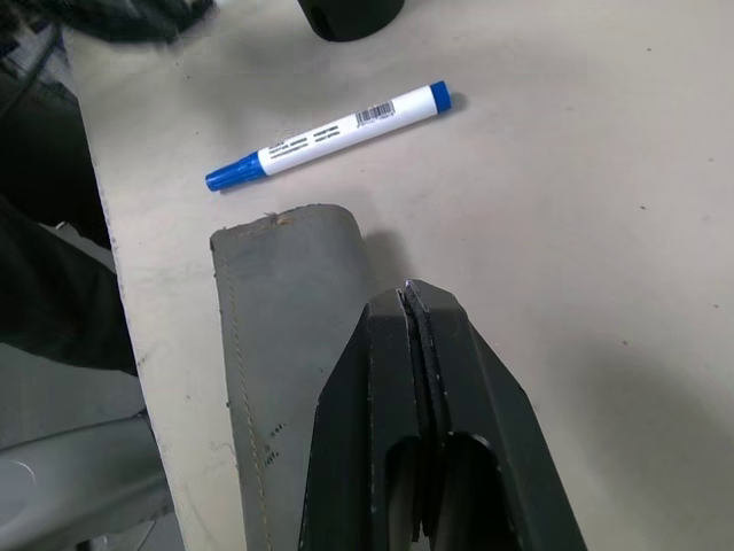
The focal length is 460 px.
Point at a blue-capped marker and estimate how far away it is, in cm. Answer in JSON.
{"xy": [421, 103], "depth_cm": 20.2}
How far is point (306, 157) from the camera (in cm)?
21.6
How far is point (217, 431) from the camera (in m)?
0.179
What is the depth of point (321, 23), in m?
0.253
